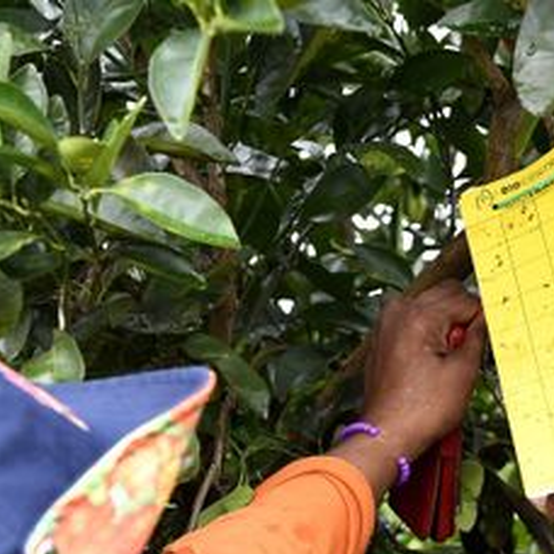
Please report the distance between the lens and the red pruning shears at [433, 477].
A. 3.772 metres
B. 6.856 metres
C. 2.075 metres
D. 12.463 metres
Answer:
C.
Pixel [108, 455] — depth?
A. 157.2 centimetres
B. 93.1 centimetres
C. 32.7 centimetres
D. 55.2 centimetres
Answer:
A.
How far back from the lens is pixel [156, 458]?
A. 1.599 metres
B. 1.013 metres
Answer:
A.
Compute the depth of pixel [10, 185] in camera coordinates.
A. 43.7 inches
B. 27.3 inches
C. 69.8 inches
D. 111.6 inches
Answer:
C.
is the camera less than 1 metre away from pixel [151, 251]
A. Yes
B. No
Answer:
B.
